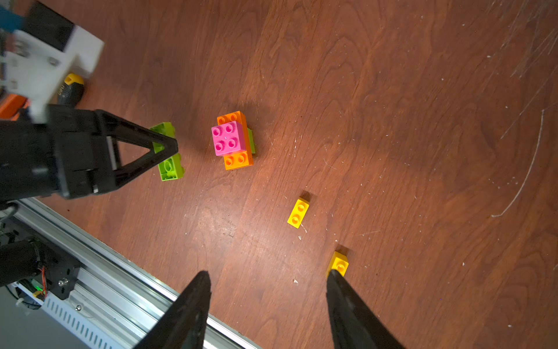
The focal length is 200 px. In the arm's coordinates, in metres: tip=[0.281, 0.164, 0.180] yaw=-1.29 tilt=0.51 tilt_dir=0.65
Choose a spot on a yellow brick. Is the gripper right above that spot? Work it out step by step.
Yellow brick: at (301, 207)
Where the gripper would land: (294, 216)
Offset right in the picture ~ 0.007 m
Offset up in the picture ~ 0.010 m
Picture right, in the arm's axes = (cos(yaw), sin(yaw)) = (cos(-1.29), sin(-1.29)) = (0.277, -0.961)
Picture up, in the arm's axes = (-sin(yaw), cos(yaw)) = (0.961, 0.277)
Move = offset right * picture right + offset up * picture up = 0.007 * (0.277, -0.961) + 0.010 * (0.961, 0.277) = (0.012, -0.004) m
New position = tip + move = (0.281, 0.164) + (0.012, -0.004) = (0.293, 0.160) m
Length of the move = sqrt(0.012**2 + (-0.004)**2) = 0.013 m
Lined up (within 0.02 m)? 0.013 < 0.02, so yes
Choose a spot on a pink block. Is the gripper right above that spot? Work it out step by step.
Pink block: at (227, 133)
Where the gripper would land: (294, 216)
Offset right in the picture ~ -0.074 m
Offset up in the picture ~ 0.091 m
Picture right, in the arm's axes = (cos(yaw), sin(yaw)) = (cos(-1.29), sin(-1.29)) = (0.277, -0.961)
Picture up, in the arm's axes = (-sin(yaw), cos(yaw)) = (0.961, 0.277)
Move = offset right * picture right + offset up * picture up = -0.074 * (0.277, -0.961) + 0.091 * (0.961, 0.277) = (0.067, 0.096) m
New position = tip + move = (0.281, 0.164) + (0.067, 0.096) = (0.348, 0.260) m
Length of the move = sqrt(0.067**2 + 0.096**2) = 0.117 m
Lined up (within 0.02 m)? 0.117 >= 0.02, so no
